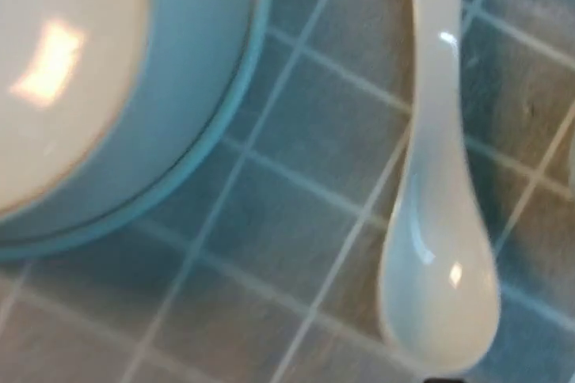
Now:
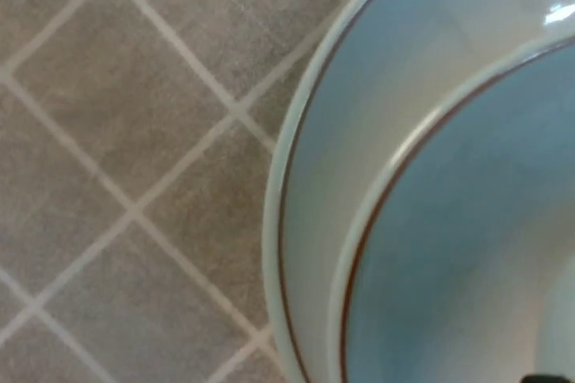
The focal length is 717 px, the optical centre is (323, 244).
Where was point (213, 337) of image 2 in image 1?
out of view
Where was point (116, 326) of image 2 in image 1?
out of view
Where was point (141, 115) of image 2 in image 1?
out of view
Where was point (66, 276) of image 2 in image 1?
out of view
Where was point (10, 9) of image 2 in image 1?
out of view
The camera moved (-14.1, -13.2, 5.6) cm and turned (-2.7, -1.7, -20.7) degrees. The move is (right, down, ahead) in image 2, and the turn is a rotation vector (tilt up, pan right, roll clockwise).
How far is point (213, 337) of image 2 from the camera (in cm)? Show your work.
Match in image 1: out of view, so can't triangulate
Estimated depth ~ 19.6 cm
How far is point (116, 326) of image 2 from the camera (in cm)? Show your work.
Match in image 1: out of view, so can't triangulate
Estimated depth ~ 19.7 cm
